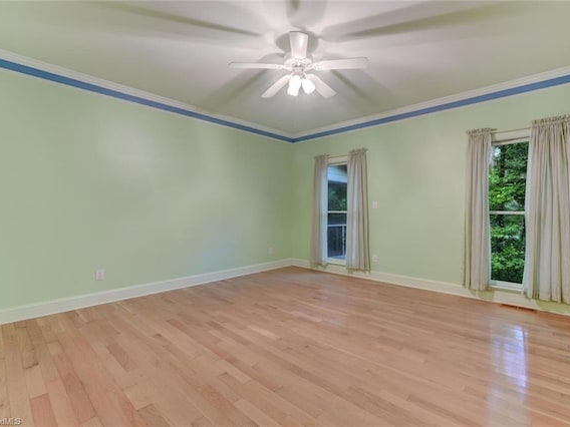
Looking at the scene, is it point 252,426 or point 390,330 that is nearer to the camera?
point 252,426

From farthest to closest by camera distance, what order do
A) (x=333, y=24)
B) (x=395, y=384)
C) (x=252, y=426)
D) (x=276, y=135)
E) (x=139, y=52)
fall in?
(x=276, y=135), (x=139, y=52), (x=333, y=24), (x=395, y=384), (x=252, y=426)

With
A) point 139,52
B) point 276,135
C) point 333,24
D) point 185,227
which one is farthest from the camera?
point 276,135

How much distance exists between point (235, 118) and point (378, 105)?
2306 millimetres

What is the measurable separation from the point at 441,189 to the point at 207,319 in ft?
11.2

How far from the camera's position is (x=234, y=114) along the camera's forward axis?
14.6ft

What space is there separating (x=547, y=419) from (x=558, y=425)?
5 cm

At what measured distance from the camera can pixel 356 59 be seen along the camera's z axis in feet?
7.38

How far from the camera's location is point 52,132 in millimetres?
3084

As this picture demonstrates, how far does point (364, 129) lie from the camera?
4.55 metres

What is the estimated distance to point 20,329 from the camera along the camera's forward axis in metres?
2.69

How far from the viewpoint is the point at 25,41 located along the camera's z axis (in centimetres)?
263

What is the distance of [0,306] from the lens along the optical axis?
2811 millimetres

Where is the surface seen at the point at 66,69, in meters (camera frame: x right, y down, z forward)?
(-2.36, -1.57, 3.11)

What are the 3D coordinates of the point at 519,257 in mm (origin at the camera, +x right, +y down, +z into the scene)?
(2941, 547, 3268)

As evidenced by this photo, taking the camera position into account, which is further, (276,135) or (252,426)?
(276,135)

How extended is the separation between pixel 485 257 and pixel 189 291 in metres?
3.93

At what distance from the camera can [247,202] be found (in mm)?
4918

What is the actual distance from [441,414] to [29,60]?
4588 mm

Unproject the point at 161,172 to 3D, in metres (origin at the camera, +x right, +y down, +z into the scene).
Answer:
(-1.69, -0.56, 3.87)

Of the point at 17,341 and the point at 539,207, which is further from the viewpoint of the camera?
the point at 539,207

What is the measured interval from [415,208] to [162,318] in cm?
358

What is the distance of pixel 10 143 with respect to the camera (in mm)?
2861
